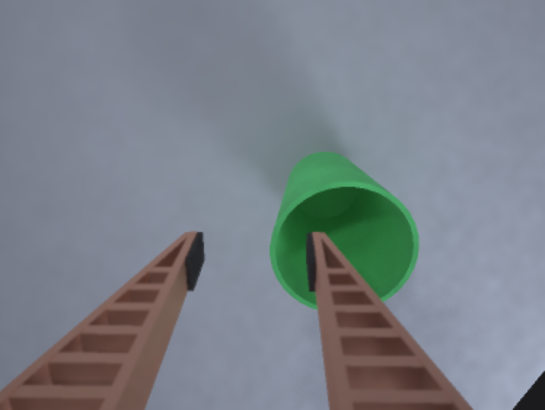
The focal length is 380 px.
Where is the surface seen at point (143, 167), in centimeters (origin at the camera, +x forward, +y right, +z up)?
(29.1, -9.9, 3.1)

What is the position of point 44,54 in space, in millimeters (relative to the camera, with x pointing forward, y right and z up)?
(257, -161, 107)

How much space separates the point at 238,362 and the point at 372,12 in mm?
317

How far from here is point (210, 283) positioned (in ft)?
1.100

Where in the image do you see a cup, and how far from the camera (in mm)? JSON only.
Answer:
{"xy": [346, 222], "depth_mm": 290}

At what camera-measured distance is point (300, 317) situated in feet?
1.144

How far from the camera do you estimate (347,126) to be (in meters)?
0.276

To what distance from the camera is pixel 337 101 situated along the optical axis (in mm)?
268

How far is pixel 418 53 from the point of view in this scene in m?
0.253

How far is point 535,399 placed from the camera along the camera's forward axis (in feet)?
2.083

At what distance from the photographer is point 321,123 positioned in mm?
275

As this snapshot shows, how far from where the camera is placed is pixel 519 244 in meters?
0.316
